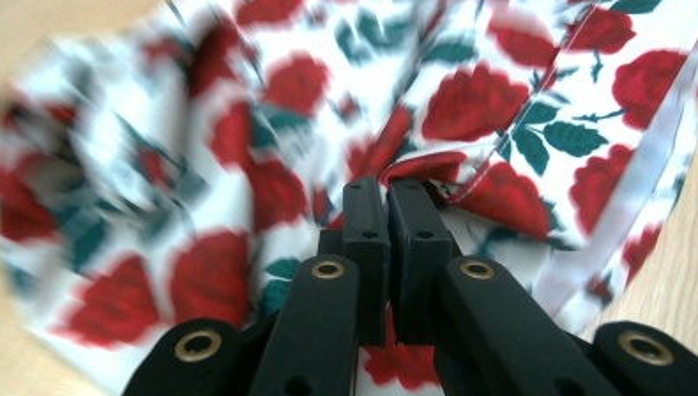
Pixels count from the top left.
**Find the distance between pixel (78, 373) and the camera.**
About 4.5 in

**Checking: how far is pixel (497, 223) from my camera right now?**
About 4.6 in

**Along the camera's optical axis, how much farther is pixel (253, 147) than pixel (433, 271)?**
About 2.1 in

